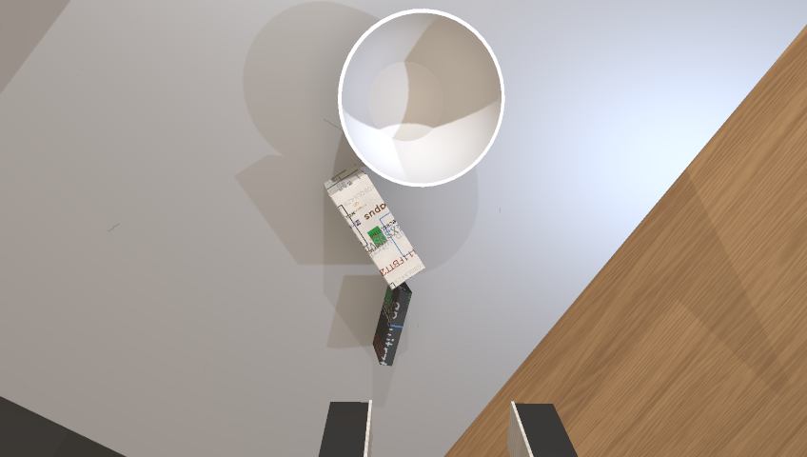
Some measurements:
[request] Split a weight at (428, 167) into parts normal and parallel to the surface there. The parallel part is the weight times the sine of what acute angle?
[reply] 65°
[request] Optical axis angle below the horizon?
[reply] 71°
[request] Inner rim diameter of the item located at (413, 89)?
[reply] 11.4 cm
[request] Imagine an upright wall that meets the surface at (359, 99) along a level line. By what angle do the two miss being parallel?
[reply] 39°
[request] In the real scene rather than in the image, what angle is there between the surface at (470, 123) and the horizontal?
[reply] 62°
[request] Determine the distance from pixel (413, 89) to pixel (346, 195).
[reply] 11.2 cm
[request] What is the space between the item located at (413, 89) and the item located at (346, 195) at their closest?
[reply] 0.4 cm
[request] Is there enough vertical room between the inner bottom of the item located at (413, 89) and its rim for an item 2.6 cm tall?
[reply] Yes
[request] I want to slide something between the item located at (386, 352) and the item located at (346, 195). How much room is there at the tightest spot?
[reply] 1.4 cm
